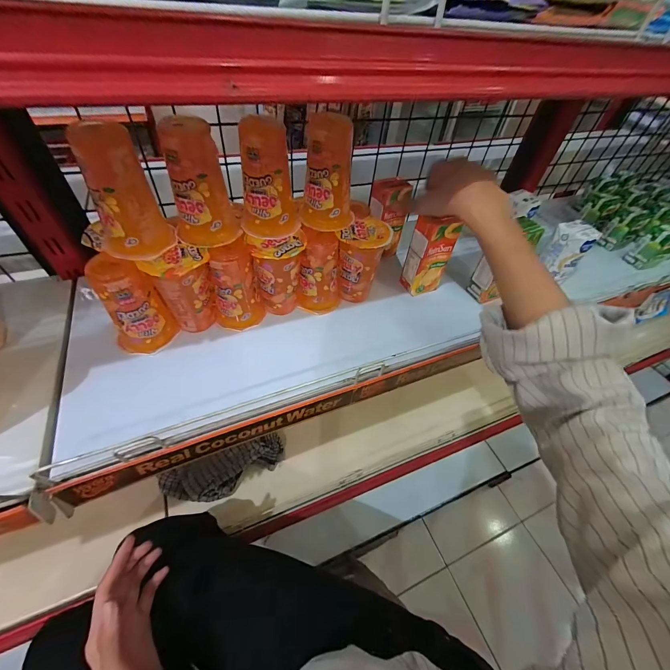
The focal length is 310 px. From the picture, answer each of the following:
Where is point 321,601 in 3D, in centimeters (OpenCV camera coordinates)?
(-2.1, 40.7, 47.1)

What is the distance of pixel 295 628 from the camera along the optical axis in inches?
17.74

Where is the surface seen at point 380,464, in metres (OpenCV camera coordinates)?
(0.097, 0.273, 0.650)

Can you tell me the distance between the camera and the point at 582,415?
26.8cm

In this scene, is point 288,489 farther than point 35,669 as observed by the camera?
Yes

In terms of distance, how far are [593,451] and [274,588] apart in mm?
482

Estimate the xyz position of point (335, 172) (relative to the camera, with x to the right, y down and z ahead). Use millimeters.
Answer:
(0, -177, 337)

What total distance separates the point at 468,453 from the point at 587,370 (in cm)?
81.9

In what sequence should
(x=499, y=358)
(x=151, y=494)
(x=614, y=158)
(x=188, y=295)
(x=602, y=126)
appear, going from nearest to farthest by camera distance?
1. (x=499, y=358)
2. (x=188, y=295)
3. (x=151, y=494)
4. (x=602, y=126)
5. (x=614, y=158)

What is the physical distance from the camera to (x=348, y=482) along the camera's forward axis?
0.62 meters

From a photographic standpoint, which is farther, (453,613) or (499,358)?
(453,613)

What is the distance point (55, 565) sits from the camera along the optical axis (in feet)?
1.68

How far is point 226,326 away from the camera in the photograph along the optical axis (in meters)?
0.41

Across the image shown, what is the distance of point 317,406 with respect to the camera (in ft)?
1.18

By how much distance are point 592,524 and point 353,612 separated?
1.341 ft

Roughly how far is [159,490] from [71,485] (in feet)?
1.14

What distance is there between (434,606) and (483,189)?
3.206ft

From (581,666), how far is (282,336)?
1.139ft

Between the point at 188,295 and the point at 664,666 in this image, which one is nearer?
the point at 664,666

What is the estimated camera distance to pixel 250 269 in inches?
14.56

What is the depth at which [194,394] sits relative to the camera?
14.24 inches

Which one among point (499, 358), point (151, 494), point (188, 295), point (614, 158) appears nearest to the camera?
point (499, 358)

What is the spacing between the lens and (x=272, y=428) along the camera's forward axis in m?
0.35
